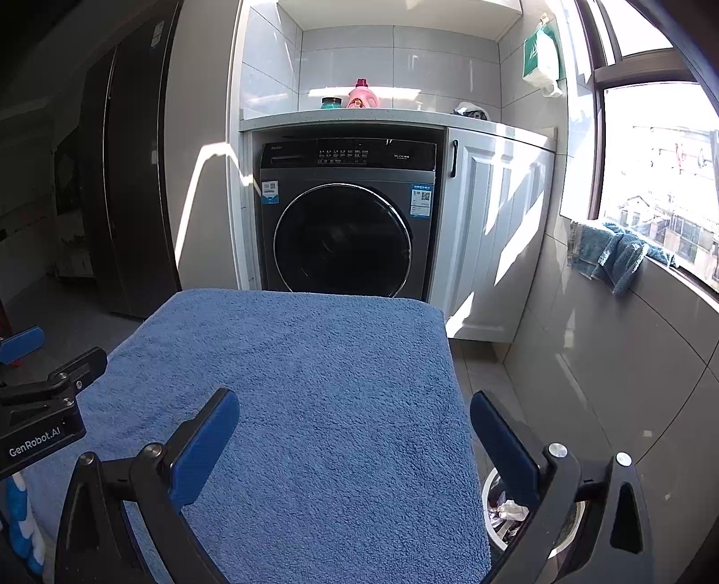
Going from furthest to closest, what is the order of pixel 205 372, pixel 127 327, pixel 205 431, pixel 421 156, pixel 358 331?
1. pixel 127 327
2. pixel 421 156
3. pixel 358 331
4. pixel 205 372
5. pixel 205 431

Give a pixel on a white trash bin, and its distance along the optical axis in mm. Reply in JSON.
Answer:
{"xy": [504, 513], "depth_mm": 381}

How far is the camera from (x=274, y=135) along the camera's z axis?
0.847 meters

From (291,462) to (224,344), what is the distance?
24.9 centimetres

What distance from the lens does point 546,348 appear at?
77.0 cm

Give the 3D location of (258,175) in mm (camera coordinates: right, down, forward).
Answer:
(-363, -430, 902)

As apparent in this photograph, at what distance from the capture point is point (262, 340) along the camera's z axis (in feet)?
1.403

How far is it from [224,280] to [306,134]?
61.6 cm

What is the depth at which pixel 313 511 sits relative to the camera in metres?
0.191

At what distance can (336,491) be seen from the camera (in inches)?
8.40

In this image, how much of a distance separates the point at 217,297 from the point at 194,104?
29.81 inches

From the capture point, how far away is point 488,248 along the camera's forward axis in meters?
0.901

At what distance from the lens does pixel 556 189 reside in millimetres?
737

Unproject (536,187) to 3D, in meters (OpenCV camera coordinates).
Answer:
(0.614, -0.377, 0.774)

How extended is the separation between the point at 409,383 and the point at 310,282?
0.709m

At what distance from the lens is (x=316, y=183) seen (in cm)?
85.0

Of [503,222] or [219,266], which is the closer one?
[503,222]

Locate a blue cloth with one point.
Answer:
[616,256]

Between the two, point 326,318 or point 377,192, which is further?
point 377,192
